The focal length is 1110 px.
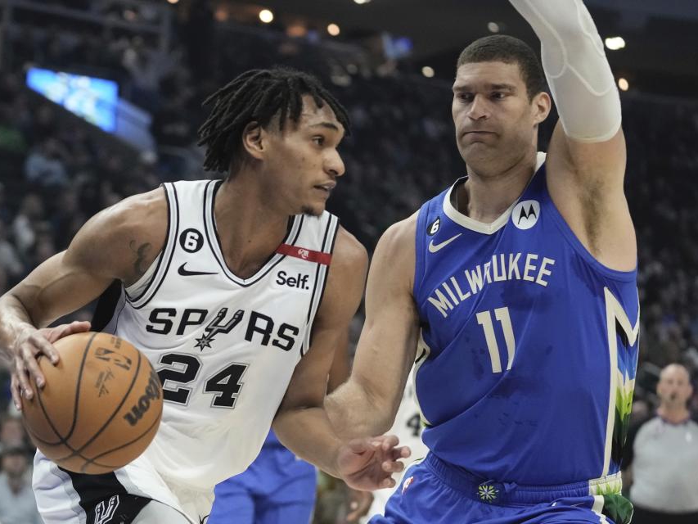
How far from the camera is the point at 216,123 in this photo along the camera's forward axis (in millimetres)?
4058

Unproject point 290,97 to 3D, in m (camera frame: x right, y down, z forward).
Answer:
(-0.21, -0.58, 3.88)

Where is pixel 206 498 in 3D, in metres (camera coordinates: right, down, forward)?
(-0.51, 0.84, 3.94)

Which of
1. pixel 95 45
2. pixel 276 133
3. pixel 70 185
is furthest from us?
pixel 95 45

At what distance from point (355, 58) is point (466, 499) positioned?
22.1 metres

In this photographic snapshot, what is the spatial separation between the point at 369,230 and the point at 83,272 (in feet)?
42.4

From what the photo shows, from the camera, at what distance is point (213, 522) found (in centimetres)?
531

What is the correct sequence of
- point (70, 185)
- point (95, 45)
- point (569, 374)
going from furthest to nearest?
point (95, 45)
point (70, 185)
point (569, 374)

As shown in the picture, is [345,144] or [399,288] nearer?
[399,288]

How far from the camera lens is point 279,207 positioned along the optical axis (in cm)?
383

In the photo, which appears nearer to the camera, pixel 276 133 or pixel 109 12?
pixel 276 133

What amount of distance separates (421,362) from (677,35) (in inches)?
763

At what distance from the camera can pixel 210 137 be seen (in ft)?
13.3

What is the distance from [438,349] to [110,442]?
104 centimetres

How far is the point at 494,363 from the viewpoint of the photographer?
10.8 ft

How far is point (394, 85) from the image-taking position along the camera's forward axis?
23.2 m

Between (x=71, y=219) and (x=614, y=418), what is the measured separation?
10.0 m

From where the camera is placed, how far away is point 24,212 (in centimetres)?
1239

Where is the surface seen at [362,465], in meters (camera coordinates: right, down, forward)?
(0.04, 0.58, 3.17)

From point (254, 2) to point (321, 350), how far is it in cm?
1968

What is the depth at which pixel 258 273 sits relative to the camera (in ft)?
12.6

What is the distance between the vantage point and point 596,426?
3223 mm

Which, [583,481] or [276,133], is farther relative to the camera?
[276,133]
